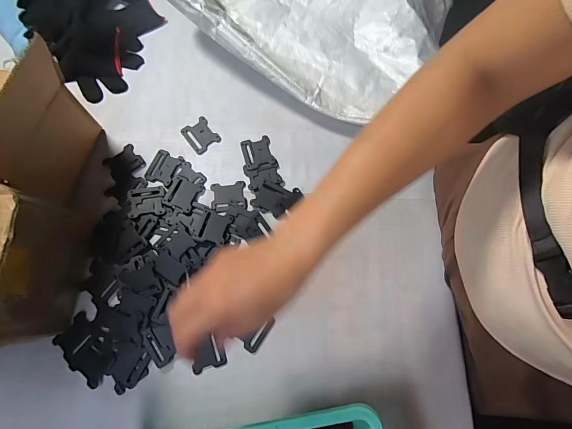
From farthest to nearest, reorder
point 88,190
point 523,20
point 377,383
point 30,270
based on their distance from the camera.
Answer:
point 88,190 → point 377,383 → point 30,270 → point 523,20

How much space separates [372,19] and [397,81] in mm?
114

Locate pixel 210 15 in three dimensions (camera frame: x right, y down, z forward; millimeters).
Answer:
(-101, -265, 442)

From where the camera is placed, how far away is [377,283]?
1.482 feet

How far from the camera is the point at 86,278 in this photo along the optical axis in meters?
0.45

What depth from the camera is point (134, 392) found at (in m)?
0.41

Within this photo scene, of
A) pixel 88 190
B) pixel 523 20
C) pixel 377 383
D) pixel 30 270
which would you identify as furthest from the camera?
pixel 88 190

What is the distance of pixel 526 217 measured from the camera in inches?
11.46

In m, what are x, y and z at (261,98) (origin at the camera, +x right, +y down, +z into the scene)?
(-0.039, -0.185, 0.529)

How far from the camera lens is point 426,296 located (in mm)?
443

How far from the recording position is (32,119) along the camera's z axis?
0.39 meters

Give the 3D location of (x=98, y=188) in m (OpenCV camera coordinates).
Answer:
(-0.275, -0.039, 0.488)

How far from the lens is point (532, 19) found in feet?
0.68

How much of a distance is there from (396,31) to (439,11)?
16.2 cm

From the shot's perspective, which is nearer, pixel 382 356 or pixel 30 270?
pixel 30 270

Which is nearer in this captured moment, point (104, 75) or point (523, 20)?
point (523, 20)

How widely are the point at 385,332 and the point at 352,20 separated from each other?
49.1 cm

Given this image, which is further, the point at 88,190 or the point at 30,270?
the point at 88,190

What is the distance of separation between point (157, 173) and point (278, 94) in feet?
0.74

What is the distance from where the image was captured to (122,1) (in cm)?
57.2

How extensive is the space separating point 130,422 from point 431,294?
0.41 meters

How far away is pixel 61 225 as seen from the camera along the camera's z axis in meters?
0.41

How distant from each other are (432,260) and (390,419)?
206 millimetres
